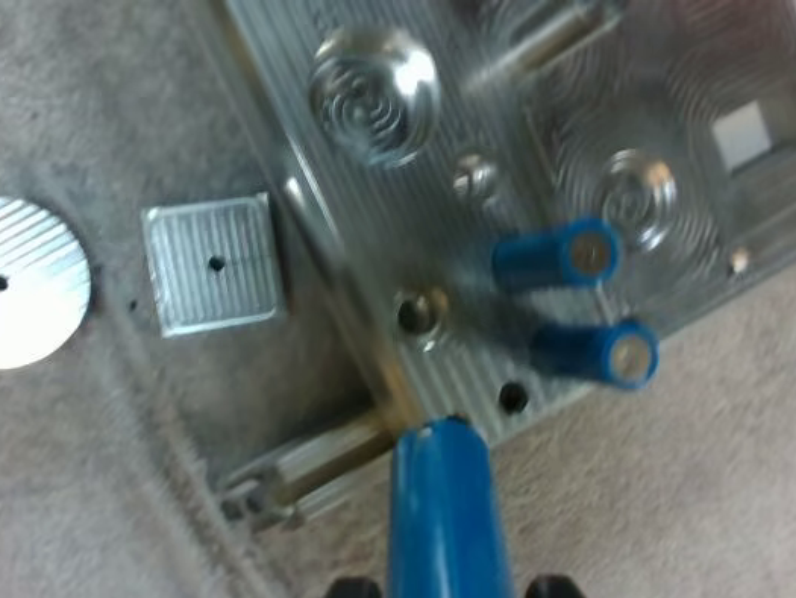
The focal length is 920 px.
1. If a detector's box slid from the small metal block @ (216, 272) onto the round metal block @ (0, 281) by mistake, did it slide left or right?
Left
2. In normalised coordinates running from -1 at the left edge to +1 at the right edge, is the blue cylinder @ (579, 254)'s horizontal coordinate positive or negative?
Positive
3. Is the round metal block @ (0, 281) lost if only the left half of the frame is kept?
No
4. Which would be the incorrect pick if the instruction was 'take the one on the left in this view', the small metal block @ (216, 272) or the blue cylinder @ (579, 254)?
The blue cylinder
